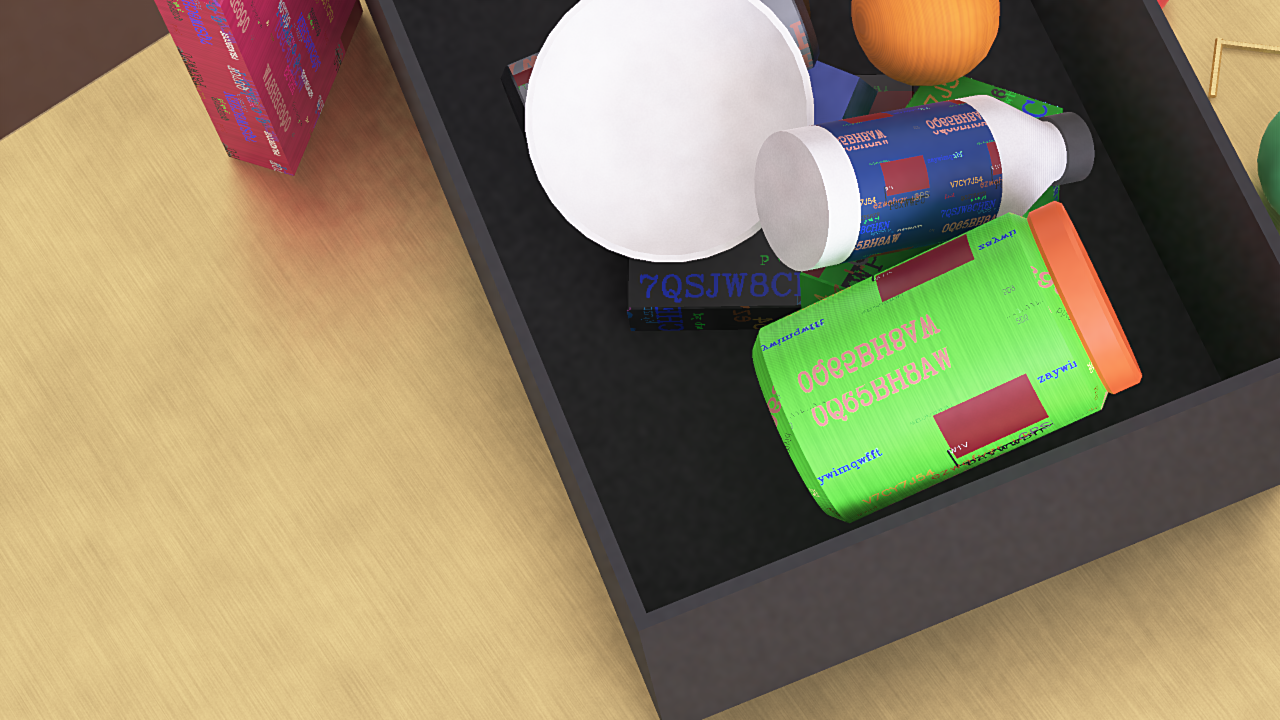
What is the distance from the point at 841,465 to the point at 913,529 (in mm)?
40

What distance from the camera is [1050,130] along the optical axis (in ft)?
4.235

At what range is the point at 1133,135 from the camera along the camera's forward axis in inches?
54.19

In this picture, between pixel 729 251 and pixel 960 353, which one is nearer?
pixel 960 353

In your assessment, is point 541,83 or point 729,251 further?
point 729,251

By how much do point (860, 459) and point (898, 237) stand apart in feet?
0.330

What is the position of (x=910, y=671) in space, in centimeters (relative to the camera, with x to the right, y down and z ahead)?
(12.0, 13.8, 135.8)

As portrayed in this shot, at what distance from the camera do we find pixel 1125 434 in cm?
121.1

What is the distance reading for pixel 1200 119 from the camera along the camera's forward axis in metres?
1.262

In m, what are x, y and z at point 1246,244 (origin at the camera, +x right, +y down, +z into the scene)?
(0.251, -0.048, 1.267)

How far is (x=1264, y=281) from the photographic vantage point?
126.2cm

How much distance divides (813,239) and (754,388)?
18.2 centimetres

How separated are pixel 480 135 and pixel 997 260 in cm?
34.8

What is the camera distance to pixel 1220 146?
4.106 ft

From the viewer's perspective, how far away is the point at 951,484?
1.384 m

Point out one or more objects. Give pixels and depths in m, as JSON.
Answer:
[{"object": "bowl", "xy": [662, 120], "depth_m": 1.322}, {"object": "bottle", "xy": [909, 177], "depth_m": 1.239}]

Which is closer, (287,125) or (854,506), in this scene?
(854,506)

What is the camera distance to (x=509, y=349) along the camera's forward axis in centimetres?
140.4
